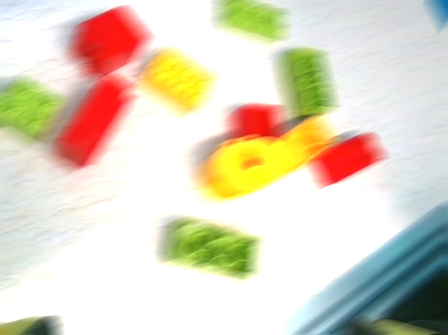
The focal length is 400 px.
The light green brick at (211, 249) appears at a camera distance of 11.9 inches.
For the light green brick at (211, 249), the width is 1.4 inches.
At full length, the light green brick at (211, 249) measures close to 2.6 inches.
